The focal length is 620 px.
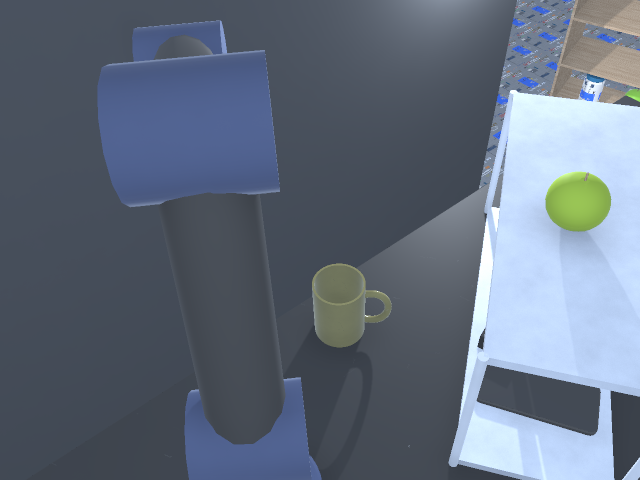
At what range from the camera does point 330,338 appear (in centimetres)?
86.7

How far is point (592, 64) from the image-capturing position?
2090 mm

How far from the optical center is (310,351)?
87.6cm

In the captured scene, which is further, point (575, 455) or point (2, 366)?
point (2, 366)

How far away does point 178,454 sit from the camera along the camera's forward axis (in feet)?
2.553

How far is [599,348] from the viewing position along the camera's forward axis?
0.588 metres

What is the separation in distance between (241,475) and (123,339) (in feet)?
2.331

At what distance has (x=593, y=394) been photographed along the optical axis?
0.792 meters

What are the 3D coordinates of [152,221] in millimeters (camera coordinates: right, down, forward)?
(-291, -32, 1077)

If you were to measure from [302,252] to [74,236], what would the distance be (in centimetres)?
55.5

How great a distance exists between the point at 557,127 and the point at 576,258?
0.235m

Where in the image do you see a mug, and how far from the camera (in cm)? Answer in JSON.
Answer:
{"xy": [347, 316], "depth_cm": 82.8}

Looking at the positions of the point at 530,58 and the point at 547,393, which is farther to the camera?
the point at 530,58

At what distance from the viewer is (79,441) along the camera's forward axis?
129.6 centimetres

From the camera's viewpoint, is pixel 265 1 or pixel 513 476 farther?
pixel 265 1

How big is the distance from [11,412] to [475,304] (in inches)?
33.27

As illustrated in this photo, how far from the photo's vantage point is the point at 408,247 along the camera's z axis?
39.58 inches

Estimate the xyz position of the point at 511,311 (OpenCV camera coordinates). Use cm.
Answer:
(19.2, 7.2, 62.1)
